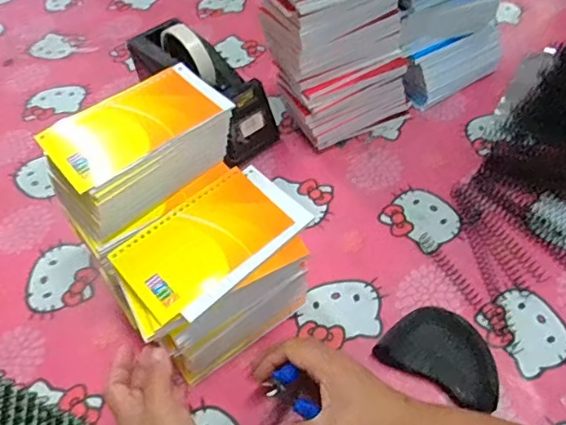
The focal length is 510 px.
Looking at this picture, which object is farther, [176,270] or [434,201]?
[434,201]

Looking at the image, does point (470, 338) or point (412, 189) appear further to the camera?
point (412, 189)

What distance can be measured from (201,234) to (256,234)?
44 millimetres

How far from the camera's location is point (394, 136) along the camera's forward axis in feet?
2.079

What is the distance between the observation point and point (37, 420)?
30.0 centimetres

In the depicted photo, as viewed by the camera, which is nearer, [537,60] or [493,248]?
[493,248]

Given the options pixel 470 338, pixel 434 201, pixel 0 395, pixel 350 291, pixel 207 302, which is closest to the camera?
pixel 0 395

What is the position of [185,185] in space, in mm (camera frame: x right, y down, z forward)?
(-85, -24, 457)

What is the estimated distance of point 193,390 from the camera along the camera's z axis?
0.461 metres

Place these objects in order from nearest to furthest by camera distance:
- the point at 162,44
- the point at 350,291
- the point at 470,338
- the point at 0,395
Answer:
the point at 0,395, the point at 470,338, the point at 350,291, the point at 162,44

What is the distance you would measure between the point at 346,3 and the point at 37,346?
44.9 cm

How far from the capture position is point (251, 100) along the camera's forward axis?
23.01 inches

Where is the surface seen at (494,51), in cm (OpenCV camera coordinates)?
(27.5, -21.0, 65.3)

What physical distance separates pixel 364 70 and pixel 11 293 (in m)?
0.448

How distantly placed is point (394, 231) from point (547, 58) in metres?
0.329

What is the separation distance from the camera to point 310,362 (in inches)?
15.54

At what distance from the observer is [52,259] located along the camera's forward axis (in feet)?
1.839

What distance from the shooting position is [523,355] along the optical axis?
44.8 cm

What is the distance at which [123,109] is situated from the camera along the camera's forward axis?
1.433 ft

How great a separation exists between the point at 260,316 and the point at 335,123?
259 mm

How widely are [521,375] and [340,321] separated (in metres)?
0.165

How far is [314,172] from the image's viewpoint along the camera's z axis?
612 millimetres

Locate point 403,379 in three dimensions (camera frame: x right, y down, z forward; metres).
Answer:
(0.105, 0.146, 0.444)
